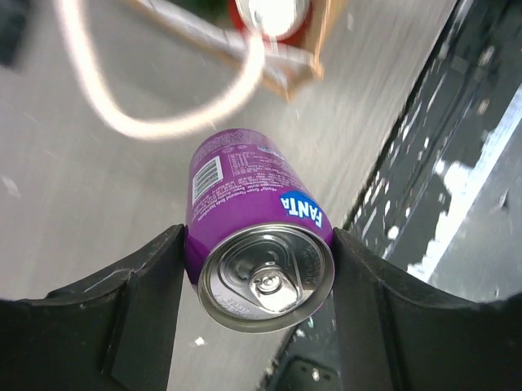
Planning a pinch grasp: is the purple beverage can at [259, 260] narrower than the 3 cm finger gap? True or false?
false
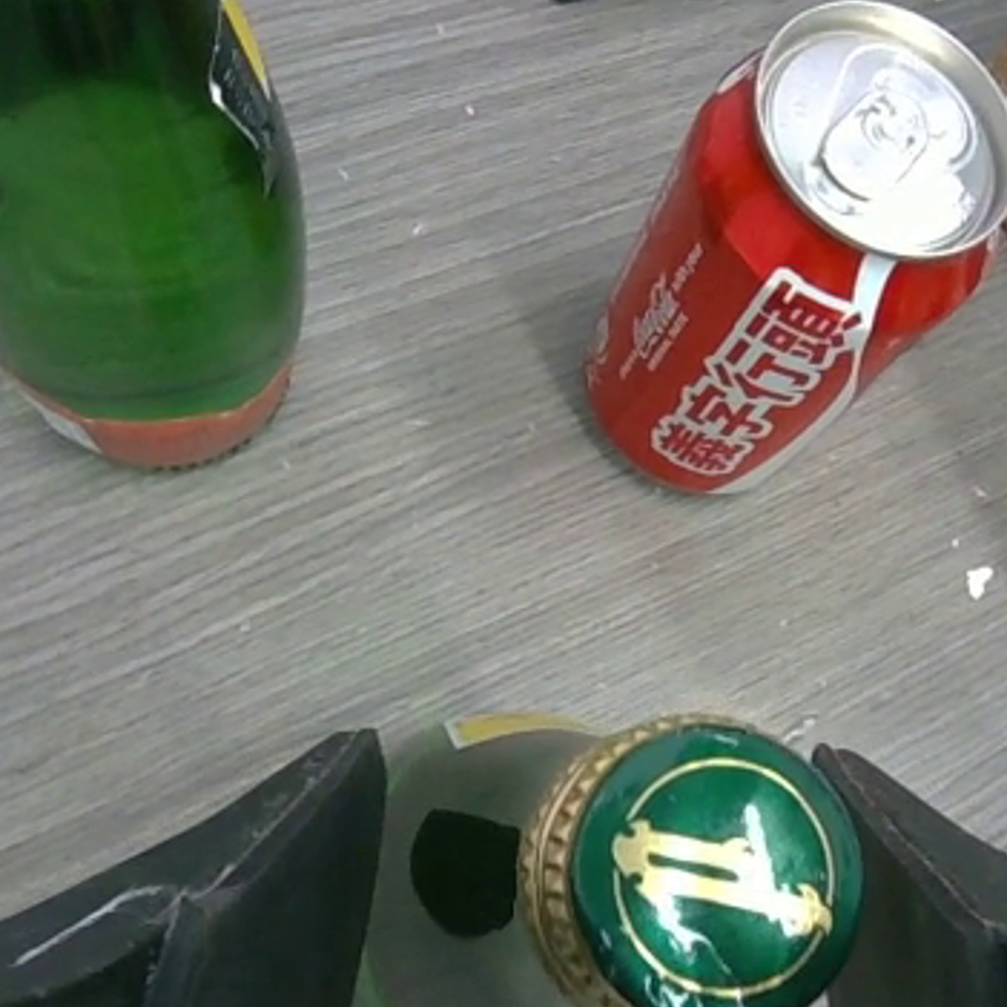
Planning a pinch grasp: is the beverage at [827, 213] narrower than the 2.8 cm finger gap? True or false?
false
